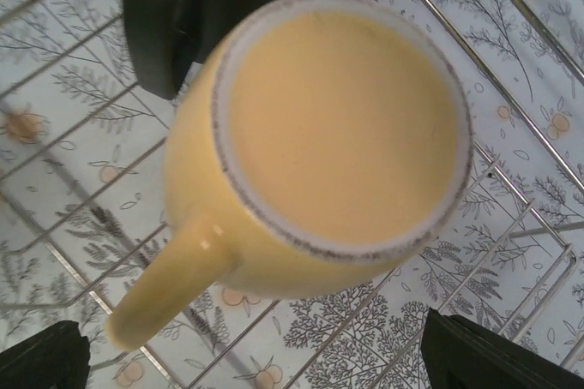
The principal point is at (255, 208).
How far is the yellow cup from the closed-fingertip point along each camera axis (x right, y down, z forward)? Report x, y, z in cm, measured from the fingertips.
[-0.2, -2.7, -2.3]
How far is the handle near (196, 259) from the closed-fingertip point along each camera axis (x right, y down, z forward)? Report x, y, z in cm, measured from the fingertips.
[-1.5, -2.3, -1.6]
